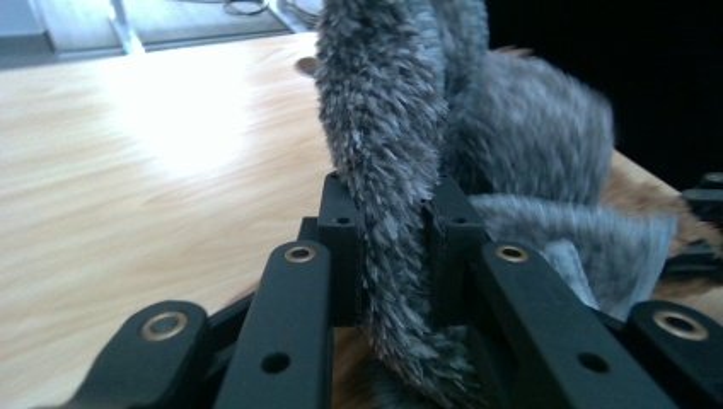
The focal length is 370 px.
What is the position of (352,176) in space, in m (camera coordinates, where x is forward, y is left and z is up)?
(0.099, 0.003, 0.008)

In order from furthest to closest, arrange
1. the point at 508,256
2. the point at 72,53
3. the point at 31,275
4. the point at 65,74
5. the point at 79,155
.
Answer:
the point at 72,53, the point at 65,74, the point at 79,155, the point at 31,275, the point at 508,256

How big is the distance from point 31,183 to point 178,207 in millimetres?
104

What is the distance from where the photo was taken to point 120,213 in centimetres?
26.2

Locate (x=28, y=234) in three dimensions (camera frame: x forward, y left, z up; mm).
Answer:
(239, 217, -19)

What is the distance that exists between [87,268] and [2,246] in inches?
2.15

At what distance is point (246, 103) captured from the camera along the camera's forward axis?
14.71 inches

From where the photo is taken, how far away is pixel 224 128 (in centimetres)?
34.2

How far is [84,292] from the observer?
221 millimetres

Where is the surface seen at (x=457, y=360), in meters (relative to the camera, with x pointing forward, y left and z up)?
(0.081, -0.021, -0.034)

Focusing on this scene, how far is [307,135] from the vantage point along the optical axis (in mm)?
357

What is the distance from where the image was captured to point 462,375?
8.0 centimetres

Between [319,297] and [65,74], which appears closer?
[319,297]

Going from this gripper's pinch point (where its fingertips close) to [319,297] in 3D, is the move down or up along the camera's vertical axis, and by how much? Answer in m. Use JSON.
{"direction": "down", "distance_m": 0.020}

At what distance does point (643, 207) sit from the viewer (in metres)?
0.38

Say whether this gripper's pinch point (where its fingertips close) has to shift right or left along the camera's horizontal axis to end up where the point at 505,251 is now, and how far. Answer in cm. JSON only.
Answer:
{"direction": "right", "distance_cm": 2.5}

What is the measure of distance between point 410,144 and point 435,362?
5.3cm

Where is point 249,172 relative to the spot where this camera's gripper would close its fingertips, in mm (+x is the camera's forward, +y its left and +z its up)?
(203, 99, 22)

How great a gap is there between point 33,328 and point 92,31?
5.858 ft

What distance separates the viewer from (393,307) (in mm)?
86

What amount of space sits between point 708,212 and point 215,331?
0.30m

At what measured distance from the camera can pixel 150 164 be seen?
11.71 inches

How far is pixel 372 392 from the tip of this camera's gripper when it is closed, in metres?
0.15

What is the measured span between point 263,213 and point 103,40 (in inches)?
66.68

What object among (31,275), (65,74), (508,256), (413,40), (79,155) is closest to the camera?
(508,256)

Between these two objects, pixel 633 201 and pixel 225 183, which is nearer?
pixel 225 183
